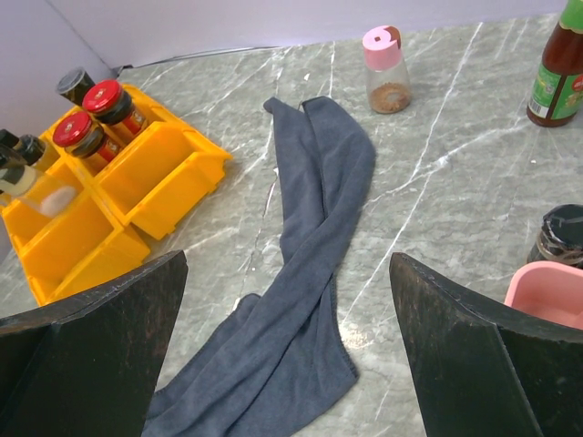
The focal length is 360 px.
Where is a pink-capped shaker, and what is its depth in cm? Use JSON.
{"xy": [387, 75], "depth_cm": 47.5}
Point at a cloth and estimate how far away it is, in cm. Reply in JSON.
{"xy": [274, 366], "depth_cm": 39.3}
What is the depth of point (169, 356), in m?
0.452
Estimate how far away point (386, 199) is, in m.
0.461
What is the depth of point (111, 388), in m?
0.094
